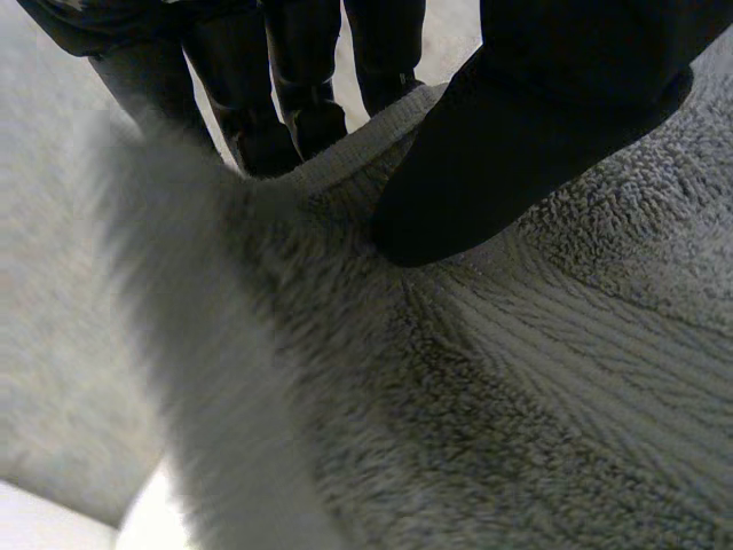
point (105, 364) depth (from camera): 540 mm
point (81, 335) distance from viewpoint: 527 mm
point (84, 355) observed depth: 530 mm
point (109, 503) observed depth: 553 mm
